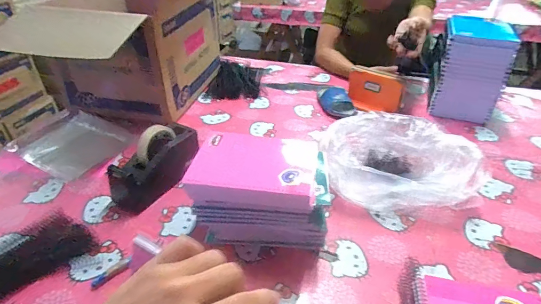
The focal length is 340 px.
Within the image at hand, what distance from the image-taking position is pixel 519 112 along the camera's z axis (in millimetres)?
1037

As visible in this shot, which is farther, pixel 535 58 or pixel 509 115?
pixel 535 58

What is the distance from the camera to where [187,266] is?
25.5cm

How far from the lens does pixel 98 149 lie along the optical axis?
926 millimetres

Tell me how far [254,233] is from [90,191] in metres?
0.392

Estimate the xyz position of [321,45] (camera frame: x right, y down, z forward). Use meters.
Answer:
(0.200, -0.416, 1.328)

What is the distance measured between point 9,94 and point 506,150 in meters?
2.570

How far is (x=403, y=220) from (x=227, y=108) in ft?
2.036

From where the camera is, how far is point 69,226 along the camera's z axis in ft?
2.175

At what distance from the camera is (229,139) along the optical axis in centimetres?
62.3

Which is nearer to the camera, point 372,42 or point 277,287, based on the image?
point 277,287

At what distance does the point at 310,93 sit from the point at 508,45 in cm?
55.6

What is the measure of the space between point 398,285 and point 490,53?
26.32 inches

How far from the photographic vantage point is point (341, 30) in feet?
4.303

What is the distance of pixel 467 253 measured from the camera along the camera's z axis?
60.6cm

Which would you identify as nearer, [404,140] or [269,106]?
[404,140]

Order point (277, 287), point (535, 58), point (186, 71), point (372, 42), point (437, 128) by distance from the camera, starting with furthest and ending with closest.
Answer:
1. point (535, 58)
2. point (372, 42)
3. point (186, 71)
4. point (437, 128)
5. point (277, 287)

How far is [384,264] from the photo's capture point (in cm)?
58.4

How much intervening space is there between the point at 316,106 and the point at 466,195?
0.525 metres

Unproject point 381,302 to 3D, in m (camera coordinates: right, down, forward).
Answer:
(0.172, 0.234, 0.529)

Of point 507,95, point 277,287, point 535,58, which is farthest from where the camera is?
point 535,58

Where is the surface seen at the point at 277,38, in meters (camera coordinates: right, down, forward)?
(0.057, -0.909, 2.726)

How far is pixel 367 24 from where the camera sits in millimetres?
1316
